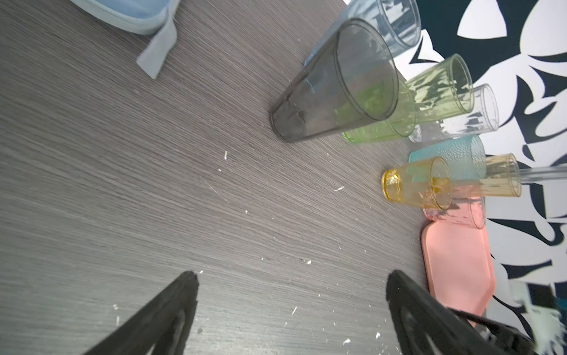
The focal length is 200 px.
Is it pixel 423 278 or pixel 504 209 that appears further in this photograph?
pixel 504 209

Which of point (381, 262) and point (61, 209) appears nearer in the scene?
point (61, 209)

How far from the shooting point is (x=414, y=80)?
0.326 metres

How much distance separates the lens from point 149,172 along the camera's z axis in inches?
7.60

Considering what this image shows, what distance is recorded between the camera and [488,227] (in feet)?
2.357

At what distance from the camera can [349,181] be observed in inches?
13.33

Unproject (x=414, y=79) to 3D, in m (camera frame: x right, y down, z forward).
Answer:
(0.203, -0.138, 0.326)

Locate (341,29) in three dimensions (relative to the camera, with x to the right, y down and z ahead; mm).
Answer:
(40, -104, 157)

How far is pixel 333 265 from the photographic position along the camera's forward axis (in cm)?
30.0

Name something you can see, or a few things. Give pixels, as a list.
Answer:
- grey glass (334, 86)

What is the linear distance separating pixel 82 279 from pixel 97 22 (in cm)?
21.3

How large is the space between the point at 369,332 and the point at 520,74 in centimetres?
60.9

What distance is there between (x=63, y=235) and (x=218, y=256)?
125 mm

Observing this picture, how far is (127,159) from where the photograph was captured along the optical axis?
185 mm

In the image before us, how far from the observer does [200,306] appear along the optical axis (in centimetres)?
20.3

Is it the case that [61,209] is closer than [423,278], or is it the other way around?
[61,209]

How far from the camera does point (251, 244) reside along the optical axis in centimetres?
23.8

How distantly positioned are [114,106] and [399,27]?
319 millimetres
